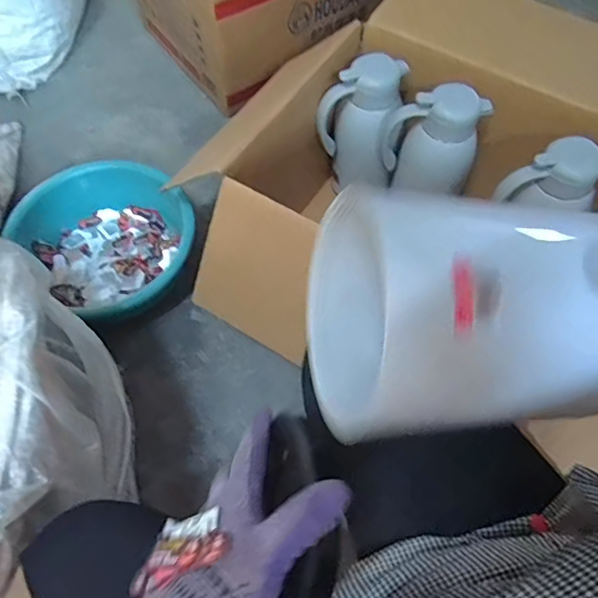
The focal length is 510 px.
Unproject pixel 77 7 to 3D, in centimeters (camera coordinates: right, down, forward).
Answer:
(-59.4, -78.3, 138.1)

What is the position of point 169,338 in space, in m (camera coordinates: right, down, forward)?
(-0.242, 0.073, 0.960)

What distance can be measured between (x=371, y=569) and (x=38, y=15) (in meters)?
1.426

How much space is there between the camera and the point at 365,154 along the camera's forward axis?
98.4 cm

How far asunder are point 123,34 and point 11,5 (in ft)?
1.030

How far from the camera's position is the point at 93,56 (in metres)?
1.432

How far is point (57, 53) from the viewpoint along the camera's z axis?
133.4 cm

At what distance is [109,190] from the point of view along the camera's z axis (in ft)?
3.389

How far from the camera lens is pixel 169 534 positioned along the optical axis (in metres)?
0.316

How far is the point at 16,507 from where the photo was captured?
437 mm

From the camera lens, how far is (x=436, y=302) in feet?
0.789

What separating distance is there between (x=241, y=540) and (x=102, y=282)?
829mm

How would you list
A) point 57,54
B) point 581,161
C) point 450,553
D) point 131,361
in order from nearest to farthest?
point 450,553 → point 581,161 → point 131,361 → point 57,54

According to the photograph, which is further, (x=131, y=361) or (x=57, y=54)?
(x=57, y=54)

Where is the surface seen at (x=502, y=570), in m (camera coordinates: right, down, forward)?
(0.145, 0.194, 0.368)

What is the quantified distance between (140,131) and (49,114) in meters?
0.242

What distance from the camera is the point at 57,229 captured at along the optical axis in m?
1.047

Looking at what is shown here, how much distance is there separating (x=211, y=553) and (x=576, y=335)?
229 millimetres

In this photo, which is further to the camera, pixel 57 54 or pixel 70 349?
pixel 57 54

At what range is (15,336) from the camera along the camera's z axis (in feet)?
1.626

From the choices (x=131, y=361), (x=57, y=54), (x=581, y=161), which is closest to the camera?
(x=581, y=161)

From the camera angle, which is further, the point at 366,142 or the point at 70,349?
the point at 366,142

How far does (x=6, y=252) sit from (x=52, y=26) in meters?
1.007
